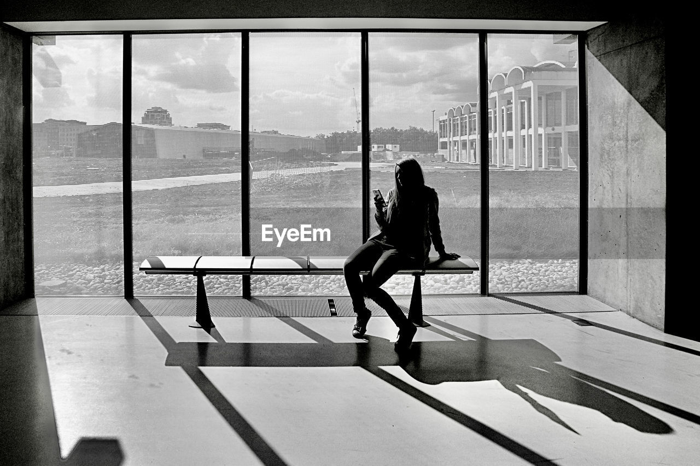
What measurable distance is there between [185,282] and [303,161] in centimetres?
187

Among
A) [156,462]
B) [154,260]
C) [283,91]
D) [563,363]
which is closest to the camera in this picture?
[156,462]

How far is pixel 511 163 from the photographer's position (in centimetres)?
739

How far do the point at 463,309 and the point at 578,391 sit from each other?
257 cm

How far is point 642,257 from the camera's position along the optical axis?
627 centimetres

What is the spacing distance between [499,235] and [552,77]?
1864 millimetres

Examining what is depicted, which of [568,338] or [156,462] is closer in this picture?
[156,462]

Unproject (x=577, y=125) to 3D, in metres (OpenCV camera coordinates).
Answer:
(2.55, -1.20, 7.46)

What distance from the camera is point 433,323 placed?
628cm

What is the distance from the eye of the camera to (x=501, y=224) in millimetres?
7426

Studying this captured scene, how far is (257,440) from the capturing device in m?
3.50

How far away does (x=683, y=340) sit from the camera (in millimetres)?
5645

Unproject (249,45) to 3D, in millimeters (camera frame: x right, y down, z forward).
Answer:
(-1093, -2050, 7262)

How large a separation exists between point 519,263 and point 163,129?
4209 mm

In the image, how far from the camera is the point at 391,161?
739 centimetres

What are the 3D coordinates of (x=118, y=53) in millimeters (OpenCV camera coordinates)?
(-2529, -1959, 7277)

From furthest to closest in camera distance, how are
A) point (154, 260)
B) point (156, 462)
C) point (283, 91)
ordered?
point (283, 91) > point (154, 260) > point (156, 462)

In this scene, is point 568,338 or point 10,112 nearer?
point 568,338

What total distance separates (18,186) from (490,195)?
202 inches

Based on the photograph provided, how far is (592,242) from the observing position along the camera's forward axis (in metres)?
7.32

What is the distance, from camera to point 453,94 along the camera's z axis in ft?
24.2

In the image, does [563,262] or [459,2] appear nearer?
[459,2]

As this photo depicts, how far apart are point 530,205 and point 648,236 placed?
1517 mm
